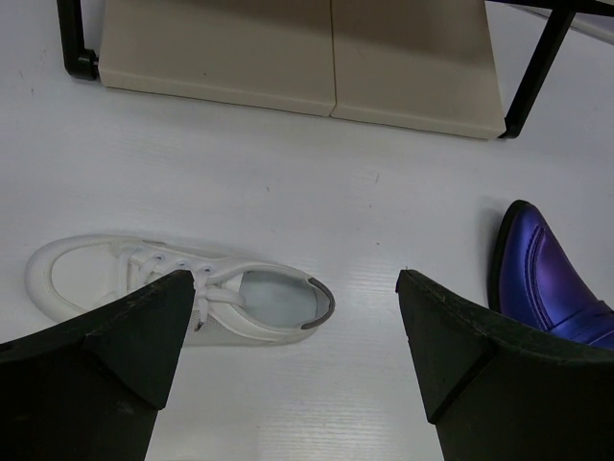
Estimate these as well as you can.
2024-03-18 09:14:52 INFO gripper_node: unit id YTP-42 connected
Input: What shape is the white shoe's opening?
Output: A long, rounded oval
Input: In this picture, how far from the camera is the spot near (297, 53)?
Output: About 39.8cm
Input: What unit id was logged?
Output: YTP-42
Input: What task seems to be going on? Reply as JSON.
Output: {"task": "picking up or arranging shoes"}
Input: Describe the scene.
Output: A white lace-up sneaker lies on a pale surface at the left, and part of a shiny purple-blue shoe shows at the right edge. Two dark gripper fingers reach in from the bottom. At the top is a beige two-panel object with a black frame.
